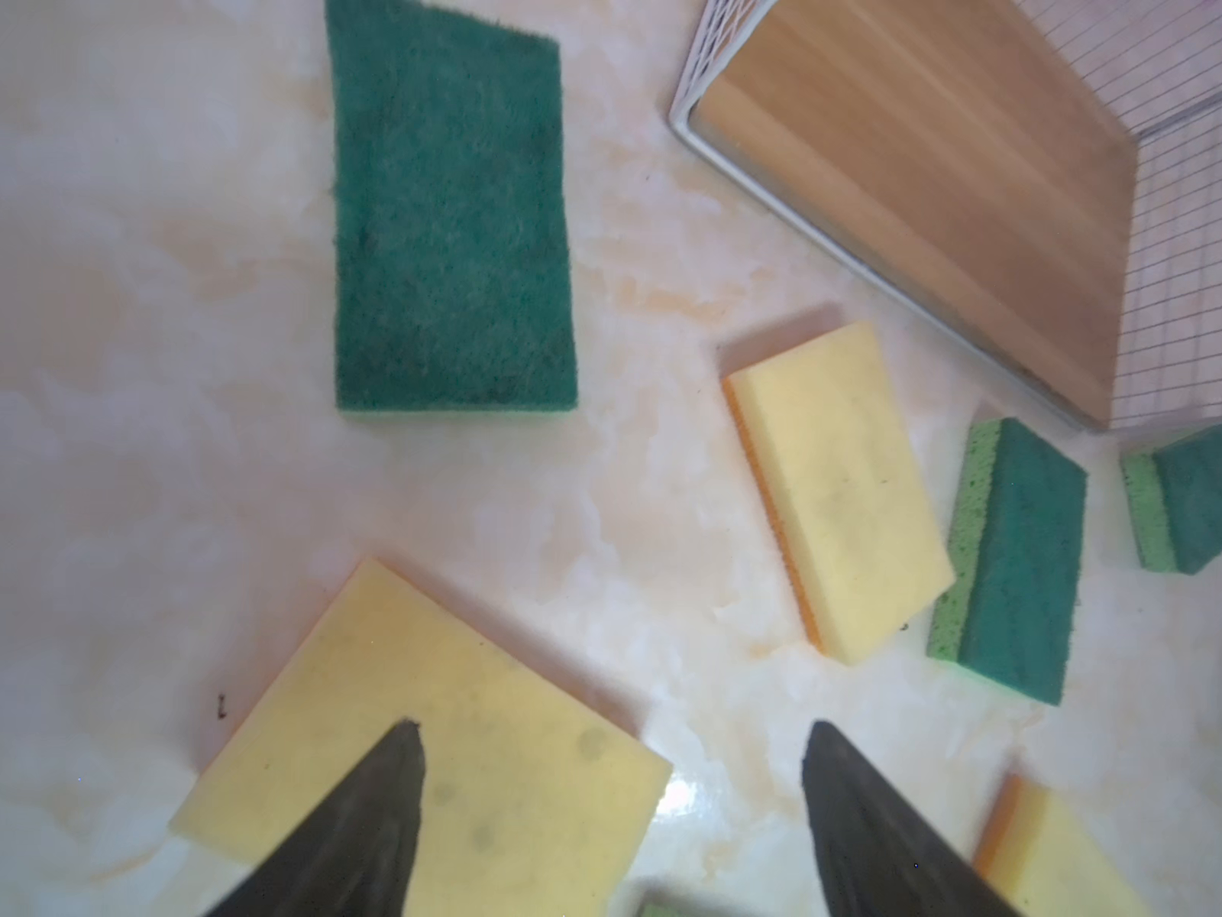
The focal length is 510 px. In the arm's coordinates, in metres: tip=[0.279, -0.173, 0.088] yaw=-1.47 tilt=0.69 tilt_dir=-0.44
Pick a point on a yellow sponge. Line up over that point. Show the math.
Yellow sponge: at (813, 406)
Going straight down, the gripper lands at: (516, 663)
Error right in the image ≈ 0.114 m
Error up in the image ≈ 0.080 m
Image right, in the arm's axes = (cos(yaw), sin(yaw)) = (cos(-1.47), sin(-1.47)) = (0.101, -0.995)
Image up, in the arm's axes = (-sin(yaw), cos(yaw)) = (0.995, 0.101)
Move = error right * image right + error up * image up = 0.114 * (0.101, -0.995) + 0.080 * (0.995, 0.101) = (0.091, -0.105) m
Target = tip + move = (0.279, -0.173) + (0.091, -0.105) = (0.370, -0.278) m
Distance to move = sqrt(0.091^2 + (-0.105)^2) = 0.139 m
Lined up to begin with (within 0.02 m)? 0.139 >= 0.02, so no
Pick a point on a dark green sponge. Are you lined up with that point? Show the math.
Dark green sponge: at (1195, 491)
Going straight down, the gripper lands at: (516, 663)
Error right in the image ≈ 0.409 m
Error up in the image ≈ 0.052 m
Image right, in the arm's axes = (cos(yaw), sin(yaw)) = (cos(-1.47), sin(-1.47)) = (0.101, -0.995)
Image up, in the arm's axes = (-sin(yaw), cos(yaw)) = (0.995, 0.101)
Move = error right * image right + error up * image up = 0.409 * (0.101, -0.995) + 0.052 * (0.995, 0.101) = (0.093, -0.402) m
Target = tip + move = (0.279, -0.173) + (0.093, -0.402) = (0.372, -0.575) m
Distance to move = sqrt(0.093^2 + (-0.402)^2) = 0.413 m
Lined up (within 0.02 m)? 0.413 >= 0.02, so no
